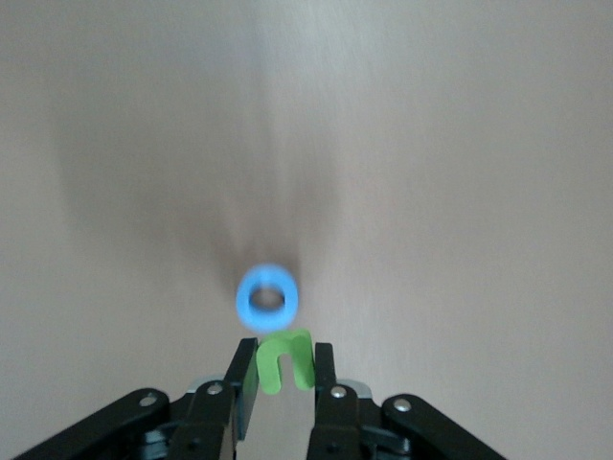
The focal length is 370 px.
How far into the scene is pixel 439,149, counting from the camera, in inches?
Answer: 7.6 inches.
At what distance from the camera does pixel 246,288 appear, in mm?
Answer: 189 millimeters.
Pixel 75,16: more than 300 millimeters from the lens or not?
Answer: No.
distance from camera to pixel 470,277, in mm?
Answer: 205 millimeters.
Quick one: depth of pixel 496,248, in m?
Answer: 0.203 meters.
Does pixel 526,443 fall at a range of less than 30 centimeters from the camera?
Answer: Yes.
